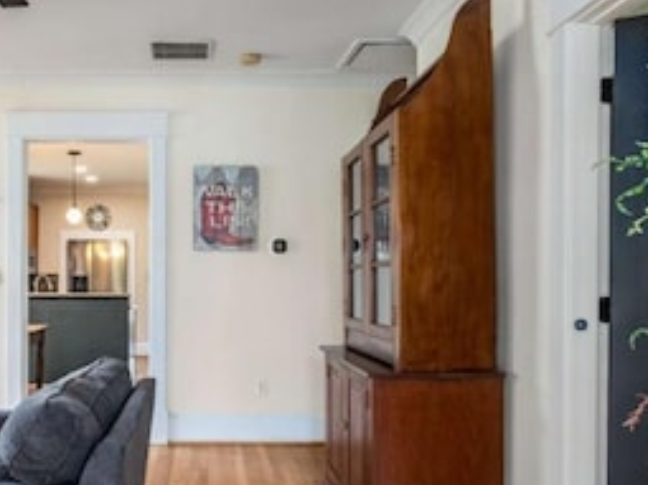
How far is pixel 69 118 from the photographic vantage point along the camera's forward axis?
511 centimetres

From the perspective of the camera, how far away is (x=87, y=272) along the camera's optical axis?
39.1 feet

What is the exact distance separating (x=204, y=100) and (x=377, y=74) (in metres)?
1.20

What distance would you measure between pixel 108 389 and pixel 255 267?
9.77 feet

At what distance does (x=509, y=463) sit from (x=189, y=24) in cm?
283

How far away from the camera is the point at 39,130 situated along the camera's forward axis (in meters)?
5.08

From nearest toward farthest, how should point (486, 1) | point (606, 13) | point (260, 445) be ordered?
point (606, 13) < point (486, 1) < point (260, 445)

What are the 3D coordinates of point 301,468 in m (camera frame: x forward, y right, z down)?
(4.71, -0.16, 1.43)

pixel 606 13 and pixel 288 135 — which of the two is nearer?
pixel 606 13

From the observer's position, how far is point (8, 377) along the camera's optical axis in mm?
4978

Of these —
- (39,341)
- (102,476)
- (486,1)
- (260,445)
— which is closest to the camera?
(102,476)

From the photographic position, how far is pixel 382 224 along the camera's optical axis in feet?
11.7

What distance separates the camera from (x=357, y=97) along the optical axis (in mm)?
5516

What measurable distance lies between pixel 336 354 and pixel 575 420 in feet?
4.64

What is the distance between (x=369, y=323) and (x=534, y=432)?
99 cm

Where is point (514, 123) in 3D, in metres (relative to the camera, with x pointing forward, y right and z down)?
(3.24, 0.74, -0.47)

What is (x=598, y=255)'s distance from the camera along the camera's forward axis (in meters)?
2.81

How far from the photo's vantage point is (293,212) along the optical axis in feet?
17.8

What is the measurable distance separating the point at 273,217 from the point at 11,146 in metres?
1.90

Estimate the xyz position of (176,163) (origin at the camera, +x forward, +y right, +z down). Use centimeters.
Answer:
(527, -106, -55)

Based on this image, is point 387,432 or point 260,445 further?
point 260,445

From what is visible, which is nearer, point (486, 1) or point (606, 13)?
point (606, 13)

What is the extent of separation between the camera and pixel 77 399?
2115mm
